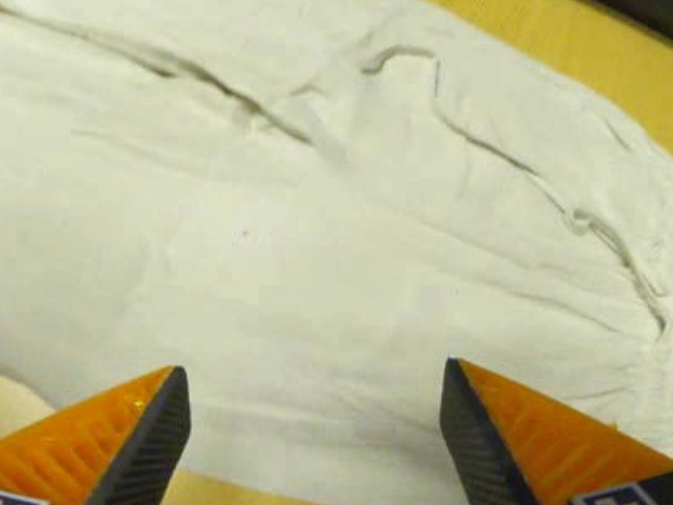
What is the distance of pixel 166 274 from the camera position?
0.260 m

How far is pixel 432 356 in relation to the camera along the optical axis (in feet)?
0.853

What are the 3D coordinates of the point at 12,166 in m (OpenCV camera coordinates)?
(-0.189, -0.048, 0.269)

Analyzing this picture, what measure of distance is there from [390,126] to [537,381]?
0.634ft

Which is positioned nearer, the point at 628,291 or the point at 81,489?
the point at 81,489

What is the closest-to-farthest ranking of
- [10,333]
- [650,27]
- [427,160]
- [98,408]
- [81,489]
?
[81,489] < [98,408] < [10,333] < [427,160] < [650,27]

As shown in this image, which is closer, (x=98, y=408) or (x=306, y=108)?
(x=98, y=408)

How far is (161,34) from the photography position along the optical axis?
1.079 ft

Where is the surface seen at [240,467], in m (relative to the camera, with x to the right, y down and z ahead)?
(-0.041, 0.113, 0.225)

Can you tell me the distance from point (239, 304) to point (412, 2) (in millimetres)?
312

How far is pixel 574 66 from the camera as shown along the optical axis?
38.7 centimetres

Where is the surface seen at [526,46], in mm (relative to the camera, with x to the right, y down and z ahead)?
(159, -185, 390)

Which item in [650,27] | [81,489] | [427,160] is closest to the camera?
[81,489]

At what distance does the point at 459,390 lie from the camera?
0.145 meters

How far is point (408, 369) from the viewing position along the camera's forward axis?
256mm

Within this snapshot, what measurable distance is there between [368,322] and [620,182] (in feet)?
0.670

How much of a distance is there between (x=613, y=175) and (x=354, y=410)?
0.240 metres

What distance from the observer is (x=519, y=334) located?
0.880ft

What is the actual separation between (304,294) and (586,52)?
0.343 meters

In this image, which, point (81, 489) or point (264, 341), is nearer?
point (81, 489)

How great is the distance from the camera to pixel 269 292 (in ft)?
0.869

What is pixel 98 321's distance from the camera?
0.243m

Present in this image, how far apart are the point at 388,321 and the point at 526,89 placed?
0.745ft
